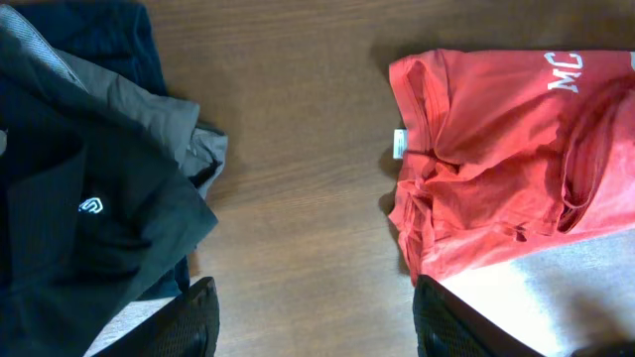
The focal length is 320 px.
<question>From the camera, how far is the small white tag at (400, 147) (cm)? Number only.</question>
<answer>37.2</answer>
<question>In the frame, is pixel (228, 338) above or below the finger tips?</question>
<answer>below</answer>
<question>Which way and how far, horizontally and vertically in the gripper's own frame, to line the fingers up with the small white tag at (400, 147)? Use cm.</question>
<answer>9.4 right and 5.9 down</answer>
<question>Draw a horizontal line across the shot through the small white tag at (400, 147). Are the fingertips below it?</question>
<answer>yes</answer>
